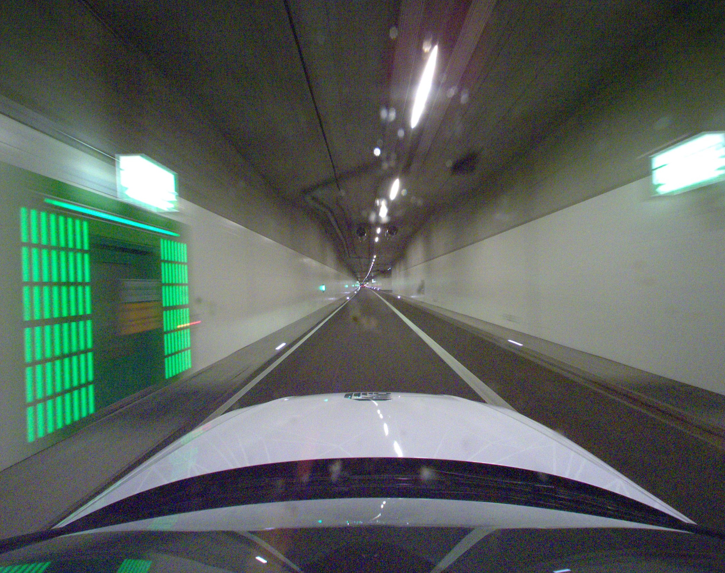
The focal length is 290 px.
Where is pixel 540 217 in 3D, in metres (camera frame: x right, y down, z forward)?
(4.45, -1.70, 7.07)

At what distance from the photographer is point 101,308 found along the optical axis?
341 centimetres

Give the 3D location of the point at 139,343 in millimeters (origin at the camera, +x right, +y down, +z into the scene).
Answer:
(-3412, 857, 4400)

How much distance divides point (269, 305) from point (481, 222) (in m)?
8.13

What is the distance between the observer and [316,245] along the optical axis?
1810 centimetres

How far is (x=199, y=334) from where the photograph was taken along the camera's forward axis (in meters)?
5.18

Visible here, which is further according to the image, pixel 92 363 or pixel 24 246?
pixel 92 363

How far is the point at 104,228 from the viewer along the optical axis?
3.43 metres

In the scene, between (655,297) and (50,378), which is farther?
(655,297)

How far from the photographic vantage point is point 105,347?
11.3ft

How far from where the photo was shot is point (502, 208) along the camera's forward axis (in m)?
9.02

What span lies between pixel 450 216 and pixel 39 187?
14.3 meters

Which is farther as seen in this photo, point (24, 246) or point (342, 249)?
point (342, 249)

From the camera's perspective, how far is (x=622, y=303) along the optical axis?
491 cm

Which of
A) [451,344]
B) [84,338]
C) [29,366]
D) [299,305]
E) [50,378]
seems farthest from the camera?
[299,305]

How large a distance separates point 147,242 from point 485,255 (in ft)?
32.7

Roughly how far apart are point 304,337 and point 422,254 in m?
15.7

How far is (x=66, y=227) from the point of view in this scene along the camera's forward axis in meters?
2.98

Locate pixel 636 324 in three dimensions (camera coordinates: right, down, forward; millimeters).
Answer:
(4516, 618, 4674)

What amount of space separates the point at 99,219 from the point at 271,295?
5956 millimetres

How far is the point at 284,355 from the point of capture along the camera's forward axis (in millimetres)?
6281

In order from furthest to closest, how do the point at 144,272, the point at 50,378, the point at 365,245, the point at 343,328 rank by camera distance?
1. the point at 365,245
2. the point at 343,328
3. the point at 144,272
4. the point at 50,378

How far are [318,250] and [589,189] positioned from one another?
50.0 feet
